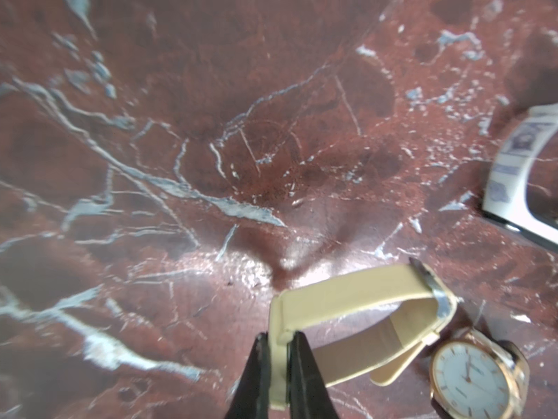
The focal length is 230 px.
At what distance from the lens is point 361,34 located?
9.2 cm

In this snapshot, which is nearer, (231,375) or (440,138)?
(440,138)

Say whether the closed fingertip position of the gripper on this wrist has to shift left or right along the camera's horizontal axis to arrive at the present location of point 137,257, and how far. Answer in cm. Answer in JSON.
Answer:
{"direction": "left", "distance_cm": 7.0}

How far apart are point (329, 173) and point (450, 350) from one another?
0.415 ft

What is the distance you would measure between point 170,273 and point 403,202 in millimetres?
122

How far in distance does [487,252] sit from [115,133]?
0.630 feet

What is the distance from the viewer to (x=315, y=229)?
0.117 metres

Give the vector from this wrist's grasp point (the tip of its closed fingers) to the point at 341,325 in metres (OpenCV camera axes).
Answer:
(0.036, 0.013, 0.042)

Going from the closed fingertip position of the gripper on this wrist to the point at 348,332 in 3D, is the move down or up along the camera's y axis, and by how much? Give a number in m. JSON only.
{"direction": "down", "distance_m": 0.019}

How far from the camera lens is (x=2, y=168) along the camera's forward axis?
0.328 feet

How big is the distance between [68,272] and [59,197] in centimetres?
3.7

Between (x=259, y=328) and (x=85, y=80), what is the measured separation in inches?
5.33

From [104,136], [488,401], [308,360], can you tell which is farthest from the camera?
[488,401]

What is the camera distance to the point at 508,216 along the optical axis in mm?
103

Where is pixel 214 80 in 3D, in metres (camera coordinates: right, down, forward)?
(-0.026, -0.049, 0.094)

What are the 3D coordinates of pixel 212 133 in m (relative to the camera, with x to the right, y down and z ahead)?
(-0.028, -0.030, 0.100)

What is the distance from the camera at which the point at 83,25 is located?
0.086 meters

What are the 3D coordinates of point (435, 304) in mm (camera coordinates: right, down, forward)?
(54, 31, 81)

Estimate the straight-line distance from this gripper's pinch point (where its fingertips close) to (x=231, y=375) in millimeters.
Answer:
73

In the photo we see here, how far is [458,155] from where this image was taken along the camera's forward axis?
11.0 cm

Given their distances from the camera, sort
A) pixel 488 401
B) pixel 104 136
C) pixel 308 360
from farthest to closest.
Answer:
pixel 488 401 > pixel 104 136 > pixel 308 360

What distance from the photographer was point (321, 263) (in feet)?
0.405

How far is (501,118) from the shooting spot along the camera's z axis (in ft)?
0.346

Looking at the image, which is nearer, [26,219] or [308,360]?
[308,360]

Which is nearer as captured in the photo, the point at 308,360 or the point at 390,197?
the point at 308,360

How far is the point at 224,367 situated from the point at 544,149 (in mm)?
201

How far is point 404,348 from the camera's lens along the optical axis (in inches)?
3.45
